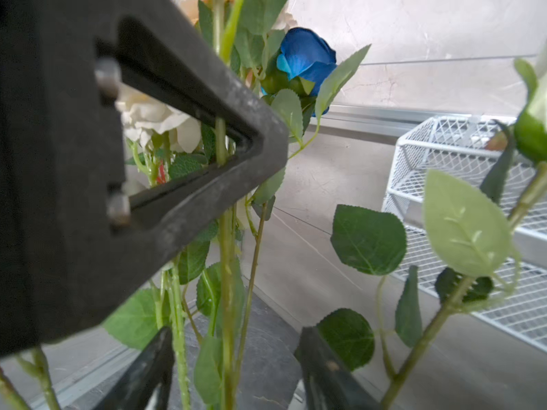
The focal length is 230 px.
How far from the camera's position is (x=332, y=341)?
4.80 inches

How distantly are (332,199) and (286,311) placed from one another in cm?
28.3

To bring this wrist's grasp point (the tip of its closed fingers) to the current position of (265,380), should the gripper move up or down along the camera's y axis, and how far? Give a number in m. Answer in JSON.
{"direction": "down", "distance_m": 0.241}

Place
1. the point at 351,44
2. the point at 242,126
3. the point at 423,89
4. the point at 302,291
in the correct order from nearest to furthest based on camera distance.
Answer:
the point at 242,126
the point at 423,89
the point at 351,44
the point at 302,291

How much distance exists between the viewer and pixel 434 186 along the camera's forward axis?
11.4 centimetres

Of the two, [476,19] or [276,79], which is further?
[476,19]

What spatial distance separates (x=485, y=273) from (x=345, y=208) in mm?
76

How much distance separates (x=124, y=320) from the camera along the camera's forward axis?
0.119 m

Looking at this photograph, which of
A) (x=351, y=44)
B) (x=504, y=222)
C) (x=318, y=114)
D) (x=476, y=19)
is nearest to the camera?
(x=504, y=222)

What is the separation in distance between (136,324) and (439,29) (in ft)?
1.252

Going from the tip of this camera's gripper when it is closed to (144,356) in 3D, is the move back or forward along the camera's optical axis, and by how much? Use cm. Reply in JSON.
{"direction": "back", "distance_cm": 2.6}

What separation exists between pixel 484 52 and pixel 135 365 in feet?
1.205

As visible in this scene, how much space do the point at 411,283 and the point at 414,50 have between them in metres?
0.273

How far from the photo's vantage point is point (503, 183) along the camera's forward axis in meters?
0.119

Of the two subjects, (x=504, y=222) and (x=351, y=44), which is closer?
(x=504, y=222)

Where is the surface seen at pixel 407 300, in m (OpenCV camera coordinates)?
(0.071, 0.049, 0.138)

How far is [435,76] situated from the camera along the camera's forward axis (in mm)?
288

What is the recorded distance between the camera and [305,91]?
0.566 ft

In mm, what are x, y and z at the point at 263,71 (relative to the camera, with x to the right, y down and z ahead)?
(-8, -88, 163)

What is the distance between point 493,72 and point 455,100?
3.2cm

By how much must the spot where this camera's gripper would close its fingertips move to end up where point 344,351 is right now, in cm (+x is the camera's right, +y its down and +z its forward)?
(4.7, 1.6, 2.4)

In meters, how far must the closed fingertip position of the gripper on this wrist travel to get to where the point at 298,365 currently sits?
0.420

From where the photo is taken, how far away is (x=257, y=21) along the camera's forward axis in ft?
0.455

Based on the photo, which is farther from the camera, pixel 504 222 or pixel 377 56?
pixel 377 56

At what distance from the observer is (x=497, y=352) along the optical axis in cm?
32.1

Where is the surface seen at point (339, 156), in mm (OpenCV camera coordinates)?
(101, -71, 382)

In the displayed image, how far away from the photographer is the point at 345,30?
33.2 cm
